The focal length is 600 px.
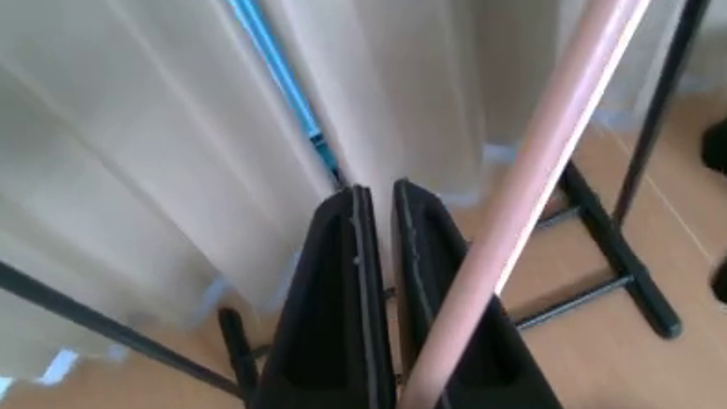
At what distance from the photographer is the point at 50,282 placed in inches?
39.34

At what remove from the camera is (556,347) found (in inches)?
44.16

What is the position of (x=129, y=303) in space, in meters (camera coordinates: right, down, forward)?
(-0.461, 0.194, 1.149)

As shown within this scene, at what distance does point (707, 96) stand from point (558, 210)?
41.6 centimetres

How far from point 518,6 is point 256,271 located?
0.669 meters

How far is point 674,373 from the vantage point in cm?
105.9

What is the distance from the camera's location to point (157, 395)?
4.138ft

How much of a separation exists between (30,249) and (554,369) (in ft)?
3.029

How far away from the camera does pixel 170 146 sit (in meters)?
0.844

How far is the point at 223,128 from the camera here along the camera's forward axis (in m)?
0.888

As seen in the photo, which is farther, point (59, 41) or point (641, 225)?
point (641, 225)

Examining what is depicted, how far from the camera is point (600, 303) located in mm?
1145

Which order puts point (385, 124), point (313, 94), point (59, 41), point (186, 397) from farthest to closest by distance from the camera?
point (186, 397) > point (385, 124) > point (313, 94) > point (59, 41)

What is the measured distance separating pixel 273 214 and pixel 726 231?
0.856m

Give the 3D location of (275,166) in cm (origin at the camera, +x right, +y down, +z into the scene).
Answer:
(-14.2, -6.0, 96.2)

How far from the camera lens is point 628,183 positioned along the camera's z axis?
0.969 metres

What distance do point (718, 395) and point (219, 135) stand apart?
93.6cm

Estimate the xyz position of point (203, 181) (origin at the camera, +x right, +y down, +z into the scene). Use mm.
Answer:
(-253, -36, 938)

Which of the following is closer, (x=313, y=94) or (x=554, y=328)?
(x=313, y=94)

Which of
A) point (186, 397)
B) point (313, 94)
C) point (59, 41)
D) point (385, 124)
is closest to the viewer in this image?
point (59, 41)

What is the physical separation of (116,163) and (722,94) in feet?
3.975

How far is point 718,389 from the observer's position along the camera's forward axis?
3.387 feet
